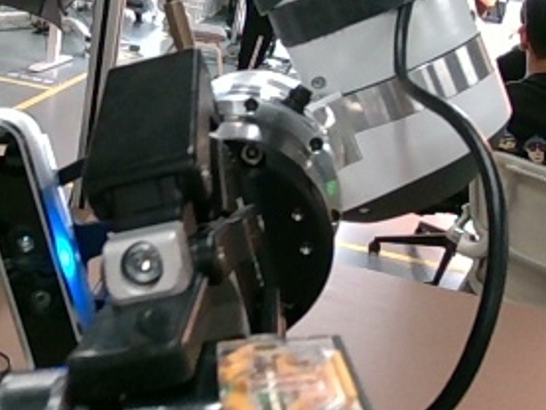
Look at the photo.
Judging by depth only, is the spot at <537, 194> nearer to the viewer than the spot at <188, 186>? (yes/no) no
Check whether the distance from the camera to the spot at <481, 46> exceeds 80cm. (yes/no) no
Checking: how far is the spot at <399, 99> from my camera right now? Approximately 36.6cm.
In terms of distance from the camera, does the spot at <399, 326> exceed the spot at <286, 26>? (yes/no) yes
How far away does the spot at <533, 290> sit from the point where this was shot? Depth: 209.1cm.
